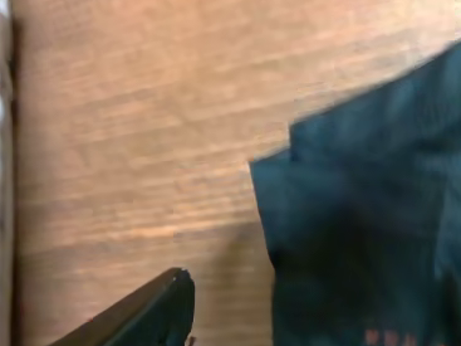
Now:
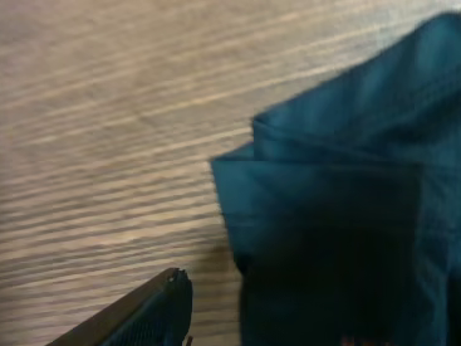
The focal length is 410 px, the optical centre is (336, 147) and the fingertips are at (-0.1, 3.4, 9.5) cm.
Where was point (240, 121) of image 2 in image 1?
[278, 127]
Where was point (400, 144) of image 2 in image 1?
[424, 154]
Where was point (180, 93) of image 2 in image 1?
[222, 101]
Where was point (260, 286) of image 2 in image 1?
[291, 278]
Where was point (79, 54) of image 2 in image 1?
[131, 62]
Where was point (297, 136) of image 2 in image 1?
[330, 143]
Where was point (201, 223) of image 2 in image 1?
[238, 220]
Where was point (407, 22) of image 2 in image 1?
[436, 43]
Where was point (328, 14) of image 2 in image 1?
[362, 33]
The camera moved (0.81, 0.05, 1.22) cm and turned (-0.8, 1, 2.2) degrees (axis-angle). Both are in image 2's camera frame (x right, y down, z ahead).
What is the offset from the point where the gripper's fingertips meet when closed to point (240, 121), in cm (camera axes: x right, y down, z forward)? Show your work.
In image 1: (278, 127)
Lens distortion: small
With the camera's turn undone = (278, 127) rotated by (0.8, -1, -2.2) degrees = (270, 124)
Parallax in x = 270 - 240 = 30 px
Pixels from centre = 270 - 336 = -66 px
Depth = (focal length * move right - pixels from centre * move ahead) / parallax = (410 * 0.81 - (-66) * 1.22) / 30 = (332.1 - (-80.52)) / 30 = 412.62 / 30 = 13.8 cm
Right of the camera = (x - centre x) * depth / focal length = (240 - 336) * 13.8 / 410 = -3.2 cm
Down from the camera = (y - centre y) * depth / focal length = (121 - 147) * 13.8 / 410 = -0.9 cm
From the fingertips = (right, down, depth) - fingertips = (-3.2, -0.9, 13.8) - (-0.1, 3.4, 9.5) = (-3.1, -4.3, 4.3) cm
If I closed now, would that point be between the fingertips? no
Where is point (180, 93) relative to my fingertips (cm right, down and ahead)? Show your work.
In image 1: (222, 101)
Lens distortion: small
With the camera's turn undone = (222, 101) rotated by (0.8, -1, -2.2) degrees = (212, 100)
Parallax in x = 212 - 180 = 32 px
Pixels from centre = 212 - 336 = -124 px
Depth = (focal length * move right - pixels from centre * move ahead) / parallax = (410 * 0.81 - (-124) * 1.22) / 32 = (332.1 - (-151.28)) / 32 = 483.38 / 32 = 15.1 cm
Right of the camera = (x - centre x) * depth / focal length = (180 - 336) * 15.1 / 410 = -5.7 cm
Down from the camera = (y - centre y) * depth / focal length = (93 - 147) * 15.1 / 410 = -2.0 cm
From the fingertips = (right, down, depth) - fingertips = (-5.7, -2.0, 15.1) - (-0.1, 3.4, 9.5) = (-5.6, -5.4, 5.6) cm
If I closed now, would that point be between the fingertips? no
